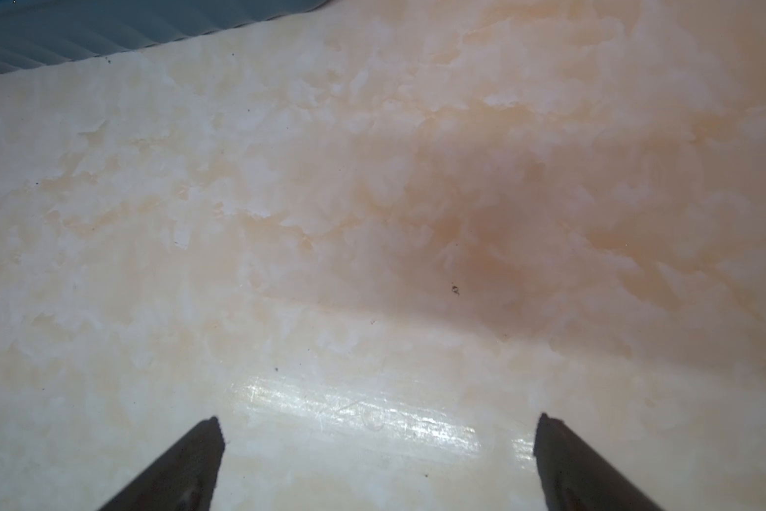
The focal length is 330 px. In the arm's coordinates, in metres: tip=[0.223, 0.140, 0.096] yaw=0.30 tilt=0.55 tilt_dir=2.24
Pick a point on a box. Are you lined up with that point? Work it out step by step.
Box: pixel (105, 21)
Going straight down, the gripper lands at: (409, 363)
Error right in the image ~ -0.172 m
Error up in the image ~ 0.182 m
Image right, in the arm's axes = (cos(yaw), sin(yaw)) = (cos(0.30), sin(0.30)) = (0.955, 0.296)
Image up, in the arm's axes = (-sin(yaw), cos(yaw)) = (-0.296, 0.955)
Move = error right * image right + error up * image up = -0.172 * (0.955, 0.296) + 0.182 * (-0.296, 0.955) = (-0.218, 0.123) m
Target = tip + move = (0.223, 0.140) + (-0.218, 0.123) = (0.005, 0.263) m
Length of the move = sqrt((-0.218)**2 + 0.123**2) = 0.250 m
Lined up (within 0.02 m)? 0.250 >= 0.02, so no
